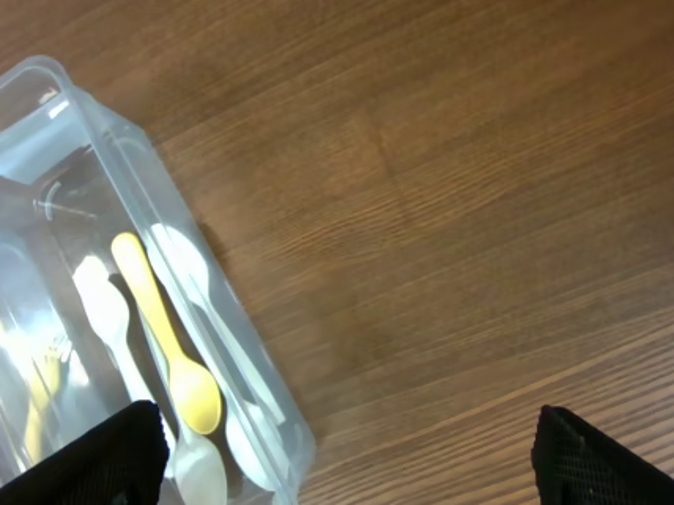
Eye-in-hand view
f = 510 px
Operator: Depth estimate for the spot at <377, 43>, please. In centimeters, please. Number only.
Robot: 36.6
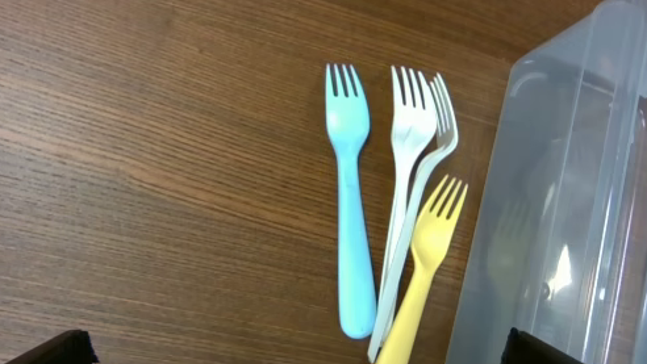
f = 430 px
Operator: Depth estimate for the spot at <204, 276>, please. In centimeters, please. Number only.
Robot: 22.3
